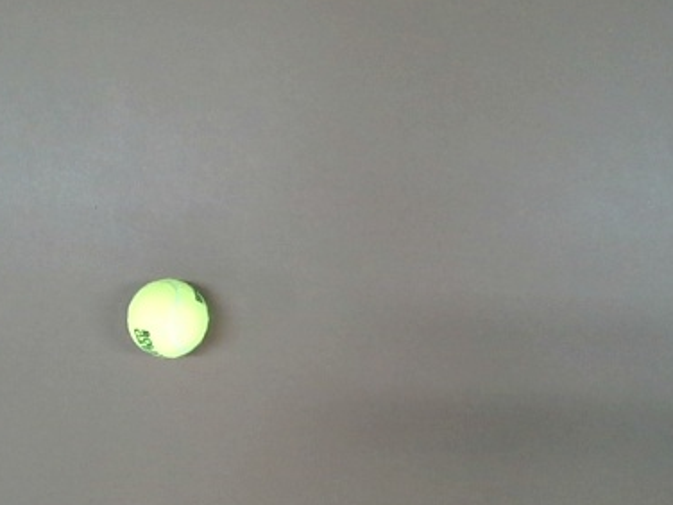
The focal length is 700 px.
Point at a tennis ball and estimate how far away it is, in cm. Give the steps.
Pixel: (169, 314)
Edge pixels: (127, 318), (208, 318)
Size in pixels = 208 - 127 = 81 px
Actual size: about 6.7 cm
Distance = focal length * actual size / size in pixels = 700 * 6.7 / 81 = 57.9 cm
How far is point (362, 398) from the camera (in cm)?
63.8
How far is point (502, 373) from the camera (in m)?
0.636
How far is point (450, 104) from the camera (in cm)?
61.2
